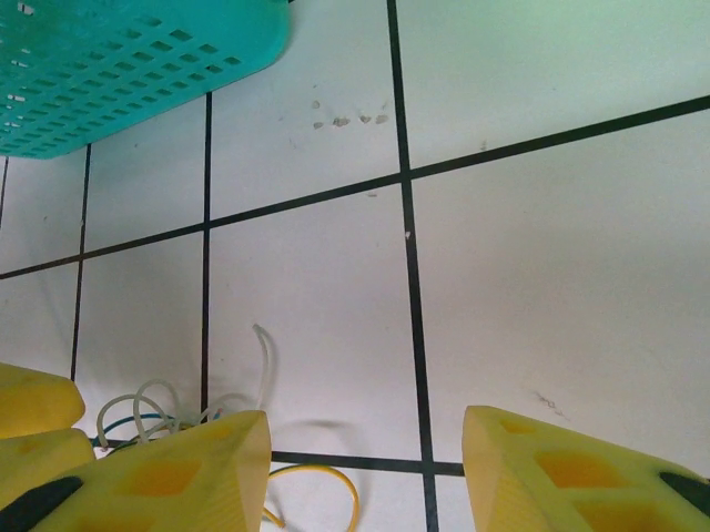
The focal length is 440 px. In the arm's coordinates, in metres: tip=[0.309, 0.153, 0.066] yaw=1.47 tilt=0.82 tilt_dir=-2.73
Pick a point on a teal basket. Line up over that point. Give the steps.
Teal basket: at (92, 67)
Where the gripper would land: (445, 410)
Gap right in the picture ≈ -0.112 m
Gap up in the picture ≈ 0.130 m
Picture right, in the arm's axes = (cos(yaw), sin(yaw)) = (cos(1.47), sin(1.47)) = (0.101, 0.995)
Picture up, in the arm's axes = (-sin(yaw), cos(yaw)) = (-0.995, 0.101)
Move = gap right × picture right + gap up × picture up = -0.112 × (0.101, 0.995) + 0.130 × (-0.995, 0.101) = (-0.141, -0.098) m
Goal = tip + move = (0.309, 0.153) + (-0.141, -0.098) = (0.168, 0.055) m
Length of the move = √((-0.141)² + (-0.098)²) = 0.172 m
Lined up already (within 0.02 m)? 0.172 ≥ 0.02, so no
